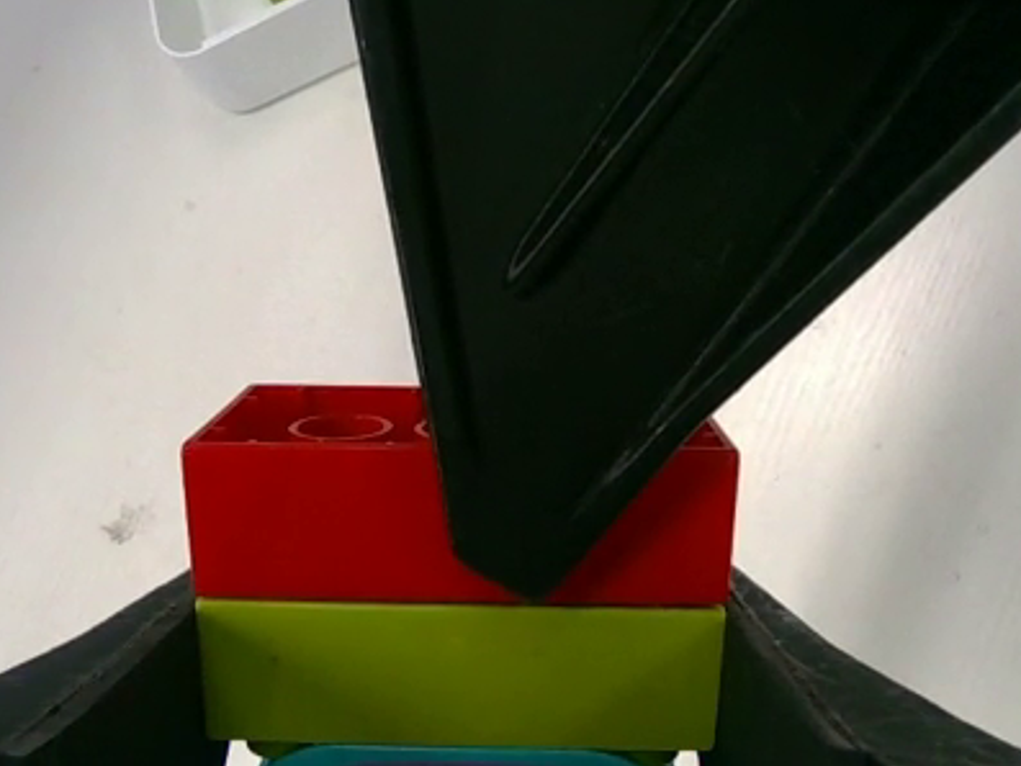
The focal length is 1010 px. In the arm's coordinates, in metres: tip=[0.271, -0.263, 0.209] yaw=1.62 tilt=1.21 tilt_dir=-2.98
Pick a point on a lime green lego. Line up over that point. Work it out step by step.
Lime green lego: at (312, 674)
Going straight down, the gripper lands at: (456, 588)
Offset right in the picture ≈ -0.009 m
Offset up in the picture ≈ -0.016 m
Picture right, in the arm's axes = (cos(yaw), sin(yaw)) = (cos(1.62), sin(1.62)) = (-0.049, 0.999)
Picture up, in the arm's axes = (-sin(yaw), cos(yaw)) = (-0.999, -0.049)
Move = offset right × picture right + offset up × picture up = -0.009 × (-0.049, 0.999) + (-0.016) × (-0.999, -0.049) = (0.016, -0.008) m
Target = tip + move = (0.271, -0.263) + (0.016, -0.008) = (0.287, -0.271) m
Length of the move = √(0.016² + (-0.008)²) = 0.018 m
Lined up to begin with (within 0.02 m)? 0.018 < 0.02, so yes
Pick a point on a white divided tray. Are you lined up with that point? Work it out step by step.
White divided tray: at (250, 47)
Going straight down, the gripper lands at: (456, 588)
Offset right in the picture ≈ -0.142 m
Offset up in the picture ≈ 0.254 m
Picture right, in the arm's axes = (cos(yaw), sin(yaw)) = (cos(1.62), sin(1.62)) = (-0.049, 0.999)
Picture up, in the arm's axes = (-sin(yaw), cos(yaw)) = (-0.999, -0.049)
Move = offset right × picture right + offset up × picture up = -0.142 × (-0.049, 0.999) + 0.254 × (-0.999, -0.049) = (-0.247, -0.154) m
Target = tip + move = (0.271, -0.263) + (-0.247, -0.154) = (0.024, -0.417) m
Length of the move = √((-0.247)² + (-0.154)²) = 0.291 m
Lined up (within 0.02 m)? 0.291 ≥ 0.02, so no
